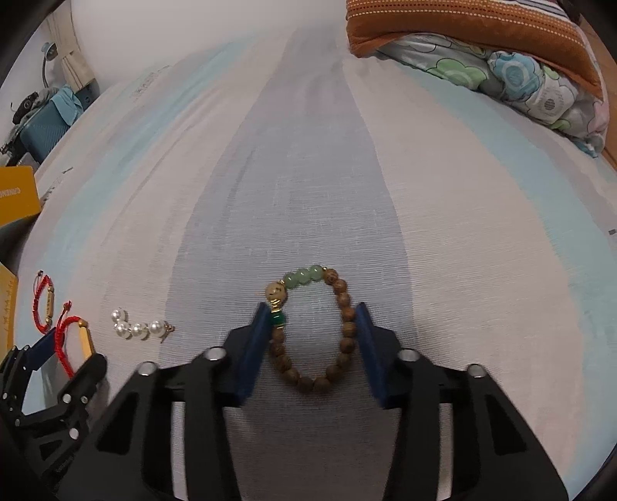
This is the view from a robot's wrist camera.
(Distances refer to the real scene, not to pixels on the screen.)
I want to know how far the spot at (290,110) is from the spot at (255,81).
Answer:
That's roughly 193mm.
Is the spot at (367,451) further back in the scene than the spot at (285,115)? Yes or no?
Answer:
no
The spot at (367,451) from the spot at (285,115), distance?
Answer:
approx 319mm
Okay, the spot at (255,81) versus the spot at (223,221): which one's closer to the camera?
Answer:
The spot at (223,221) is closer.
What's the depth of the spot at (164,222) in this frame?
Answer:
The camera is 164mm from the spot at (164,222).
Tell me how far into the scene the spot at (290,110) sits, measured from the camera.
Answer:
262mm, roughly.
Tell me the distance between the camera and the spot at (390,114).
Answer:
Looks like 249mm.
